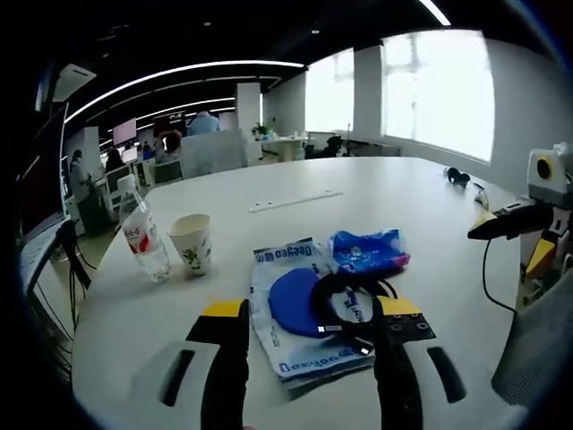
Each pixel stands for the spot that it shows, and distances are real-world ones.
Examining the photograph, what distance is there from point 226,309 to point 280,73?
5.956 metres

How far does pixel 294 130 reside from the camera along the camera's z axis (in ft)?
15.612

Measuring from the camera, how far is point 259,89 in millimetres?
4637

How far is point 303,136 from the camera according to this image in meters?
3.215

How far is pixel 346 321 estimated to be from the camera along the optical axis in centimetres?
18.0

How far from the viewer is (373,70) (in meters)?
2.156

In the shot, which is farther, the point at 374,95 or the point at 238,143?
the point at 374,95

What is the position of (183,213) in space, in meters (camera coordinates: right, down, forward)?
(-0.354, -0.021, 0.476)

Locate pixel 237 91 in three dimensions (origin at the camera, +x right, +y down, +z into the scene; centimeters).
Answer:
(-196.8, -379.7, 438.7)

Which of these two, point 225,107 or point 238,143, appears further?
point 225,107

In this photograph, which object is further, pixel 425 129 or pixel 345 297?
pixel 425 129

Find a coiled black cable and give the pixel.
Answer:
(345, 300)

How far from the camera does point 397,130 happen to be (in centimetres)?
231.1

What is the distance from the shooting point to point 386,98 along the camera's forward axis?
89.08 inches

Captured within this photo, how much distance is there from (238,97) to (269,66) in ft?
4.383

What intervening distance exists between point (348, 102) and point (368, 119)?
65.9 centimetres

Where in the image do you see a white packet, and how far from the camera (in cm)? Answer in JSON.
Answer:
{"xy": [270, 341], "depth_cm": 16.7}

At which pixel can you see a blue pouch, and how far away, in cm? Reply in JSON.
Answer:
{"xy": [369, 251], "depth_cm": 29.6}

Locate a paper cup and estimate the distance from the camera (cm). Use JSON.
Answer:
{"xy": [192, 242], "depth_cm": 23.4}

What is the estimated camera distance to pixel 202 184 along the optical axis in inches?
28.96

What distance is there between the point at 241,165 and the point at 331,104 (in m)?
3.089

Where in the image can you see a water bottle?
[143,235]
